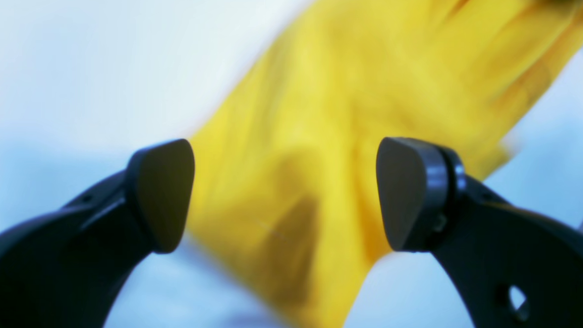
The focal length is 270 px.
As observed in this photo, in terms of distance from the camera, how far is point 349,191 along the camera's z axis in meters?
0.189

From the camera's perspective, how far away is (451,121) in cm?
19.2

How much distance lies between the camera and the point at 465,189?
6.8 cm

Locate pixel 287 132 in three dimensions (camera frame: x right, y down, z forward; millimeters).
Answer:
(-3, -21, 184)

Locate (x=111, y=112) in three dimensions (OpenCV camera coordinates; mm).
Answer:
(-131, -38, 195)

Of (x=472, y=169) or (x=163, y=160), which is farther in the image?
(x=472, y=169)

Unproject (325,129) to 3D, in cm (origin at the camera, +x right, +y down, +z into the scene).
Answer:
(2.4, -2.4, 18.7)

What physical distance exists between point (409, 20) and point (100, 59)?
0.738 feet

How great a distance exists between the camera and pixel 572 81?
0.206 m

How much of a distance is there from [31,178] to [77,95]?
7.2cm

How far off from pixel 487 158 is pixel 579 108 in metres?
0.089

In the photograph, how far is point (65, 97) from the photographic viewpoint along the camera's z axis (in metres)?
0.195

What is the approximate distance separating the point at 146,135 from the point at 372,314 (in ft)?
0.705

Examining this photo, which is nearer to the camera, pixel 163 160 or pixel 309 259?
pixel 163 160

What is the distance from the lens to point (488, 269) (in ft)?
0.196

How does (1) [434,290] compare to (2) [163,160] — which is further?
(1) [434,290]

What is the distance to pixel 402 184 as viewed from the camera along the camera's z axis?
0.080 metres

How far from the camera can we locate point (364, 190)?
0.623ft

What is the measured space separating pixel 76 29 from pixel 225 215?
17.4 centimetres

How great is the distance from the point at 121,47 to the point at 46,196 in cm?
12.3

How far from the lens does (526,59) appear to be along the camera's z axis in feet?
0.624
